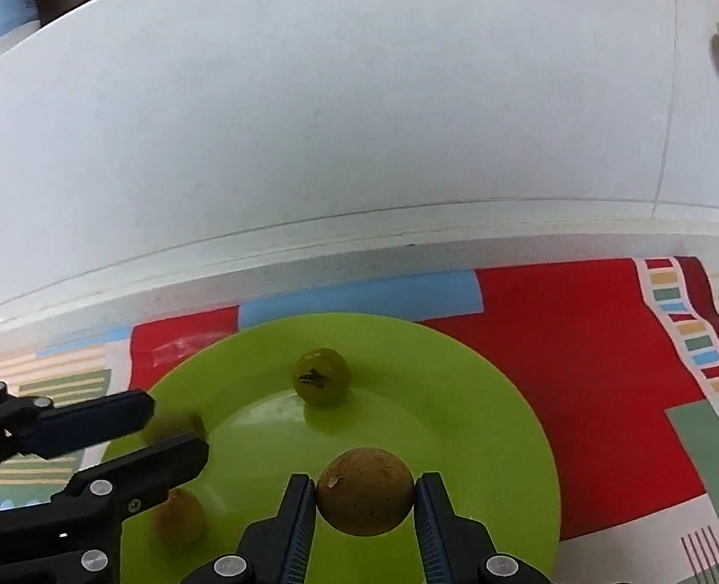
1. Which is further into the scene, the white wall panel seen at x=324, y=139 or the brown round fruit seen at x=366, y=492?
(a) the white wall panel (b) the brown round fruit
(a)
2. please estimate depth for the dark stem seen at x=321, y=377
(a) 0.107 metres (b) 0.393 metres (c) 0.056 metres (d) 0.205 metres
(d)
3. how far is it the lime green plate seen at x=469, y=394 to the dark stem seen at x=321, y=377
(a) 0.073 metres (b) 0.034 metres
(a)
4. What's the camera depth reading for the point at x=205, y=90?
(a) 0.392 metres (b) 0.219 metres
(b)
